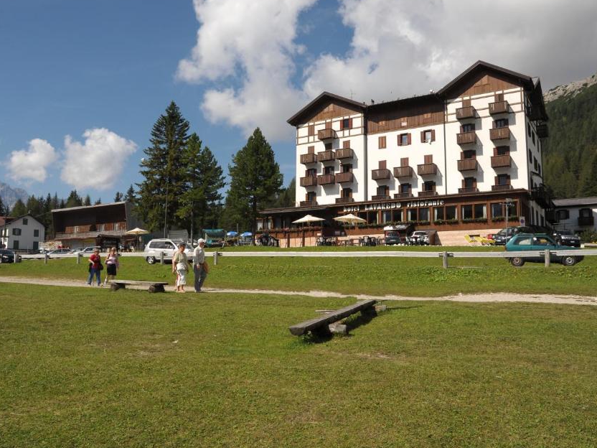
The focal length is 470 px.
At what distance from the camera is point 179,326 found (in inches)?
379

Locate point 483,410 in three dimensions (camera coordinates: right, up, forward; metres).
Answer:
(1.92, -1.93, 4.87)

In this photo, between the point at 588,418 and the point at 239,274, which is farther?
the point at 239,274

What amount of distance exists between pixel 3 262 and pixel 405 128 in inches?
1805

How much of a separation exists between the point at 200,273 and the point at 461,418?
13.8 m

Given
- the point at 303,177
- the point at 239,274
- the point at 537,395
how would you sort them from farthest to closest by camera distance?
the point at 303,177 > the point at 239,274 > the point at 537,395

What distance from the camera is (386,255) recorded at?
2693 cm

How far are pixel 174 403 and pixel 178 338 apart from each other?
138 inches

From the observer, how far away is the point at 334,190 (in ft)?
202

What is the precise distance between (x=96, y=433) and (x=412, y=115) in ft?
190

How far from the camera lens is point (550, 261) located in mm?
23973

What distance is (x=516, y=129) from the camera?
51636mm

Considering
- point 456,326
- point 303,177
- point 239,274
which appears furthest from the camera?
point 303,177

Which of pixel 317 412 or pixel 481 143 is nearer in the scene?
pixel 317 412

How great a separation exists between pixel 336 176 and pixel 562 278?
136ft

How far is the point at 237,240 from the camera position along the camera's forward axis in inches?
2260

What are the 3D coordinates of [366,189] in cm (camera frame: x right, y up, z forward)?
(865, 445, 5976)

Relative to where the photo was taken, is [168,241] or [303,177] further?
[303,177]

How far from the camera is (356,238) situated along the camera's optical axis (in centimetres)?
5170

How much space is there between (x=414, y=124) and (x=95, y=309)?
170ft

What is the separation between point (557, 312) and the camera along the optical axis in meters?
11.2

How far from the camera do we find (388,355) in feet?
23.9

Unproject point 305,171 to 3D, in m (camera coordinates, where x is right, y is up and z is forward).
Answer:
(0.92, 7.25, 64.07)
